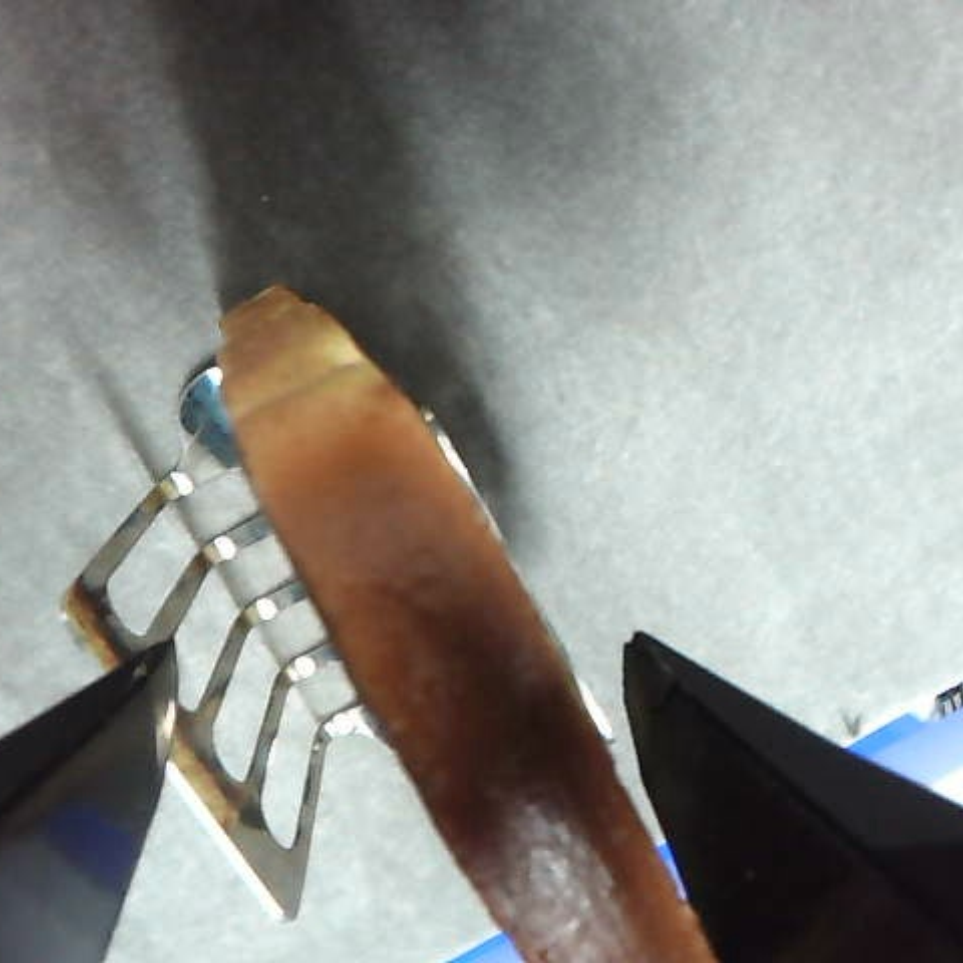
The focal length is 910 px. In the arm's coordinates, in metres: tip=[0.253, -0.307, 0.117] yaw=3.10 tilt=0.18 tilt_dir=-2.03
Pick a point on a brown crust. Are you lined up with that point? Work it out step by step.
Brown crust: at (408, 665)
Where the gripper would land: (409, 701)
Offset right in the image ≈ -0.001 m
Offset up in the image ≈ 0.011 m
Image right, in the arm's axes = (cos(yaw), sin(yaw)) = (cos(3.10), sin(3.10)) = (-0.999, 0.042)
Image up, in the arm's axes = (-sin(yaw), cos(yaw)) = (-0.042, -0.999)
Move = offset right × image right + offset up × image up = -0.001 × (-0.999, 0.042) + 0.011 × (-0.042, -0.999) = (0.001, -0.011) m
New position = tip + move = (0.253, -0.307) + (0.001, -0.011) = (0.254, -0.318) m
Distance to move = √(0.001² + (-0.011)²) = 0.011 m
Lined up (within 0.02 m)? 0.011 < 0.02, so yes
